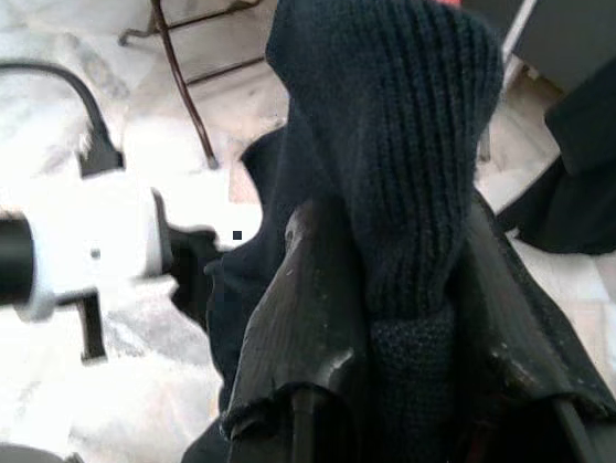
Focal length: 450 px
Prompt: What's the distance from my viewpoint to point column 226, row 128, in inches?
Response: 46.1 in

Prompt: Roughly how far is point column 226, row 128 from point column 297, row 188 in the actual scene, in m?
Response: 1.115 m

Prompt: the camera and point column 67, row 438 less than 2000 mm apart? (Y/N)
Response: Y

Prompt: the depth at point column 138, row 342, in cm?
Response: 89.6 cm

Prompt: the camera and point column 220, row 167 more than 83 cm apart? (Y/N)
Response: Y

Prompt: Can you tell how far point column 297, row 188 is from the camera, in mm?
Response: 107 mm

